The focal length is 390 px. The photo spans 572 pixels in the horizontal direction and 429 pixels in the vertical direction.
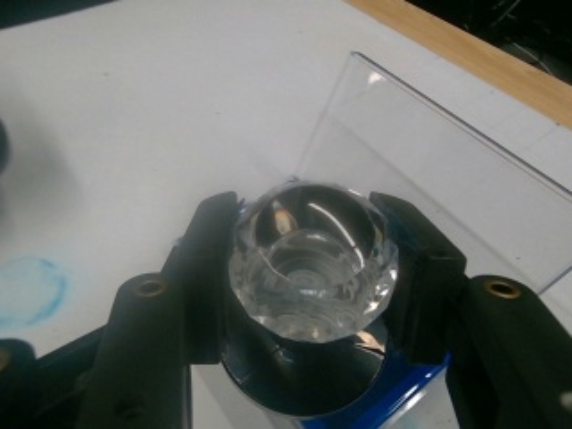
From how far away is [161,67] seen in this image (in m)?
0.342

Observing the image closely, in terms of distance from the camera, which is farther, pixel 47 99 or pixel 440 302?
pixel 47 99

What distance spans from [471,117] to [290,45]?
17.7cm

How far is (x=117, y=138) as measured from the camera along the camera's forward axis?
284mm

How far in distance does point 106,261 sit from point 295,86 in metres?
0.210

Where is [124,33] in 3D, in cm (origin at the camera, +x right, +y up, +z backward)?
(-15.9, 17.9, -37.4)

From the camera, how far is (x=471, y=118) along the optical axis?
0.320 meters

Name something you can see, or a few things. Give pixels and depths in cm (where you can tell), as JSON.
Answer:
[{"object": "faceted knob", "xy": [313, 261]}, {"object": "box lid", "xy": [447, 188], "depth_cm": 22.5}]

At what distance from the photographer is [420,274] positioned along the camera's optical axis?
0.250 feet

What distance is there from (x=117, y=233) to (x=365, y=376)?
7.54 inches

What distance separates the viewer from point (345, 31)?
0.396m

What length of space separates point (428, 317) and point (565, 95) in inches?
15.90

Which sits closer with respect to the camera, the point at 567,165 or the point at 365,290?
the point at 365,290

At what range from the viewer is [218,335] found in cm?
7.8

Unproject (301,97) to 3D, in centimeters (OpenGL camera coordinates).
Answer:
(1.2, 9.8, -32.5)

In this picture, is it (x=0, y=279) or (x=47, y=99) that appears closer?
(x=0, y=279)

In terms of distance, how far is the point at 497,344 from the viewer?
0.059 meters

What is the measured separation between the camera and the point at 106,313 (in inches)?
7.98
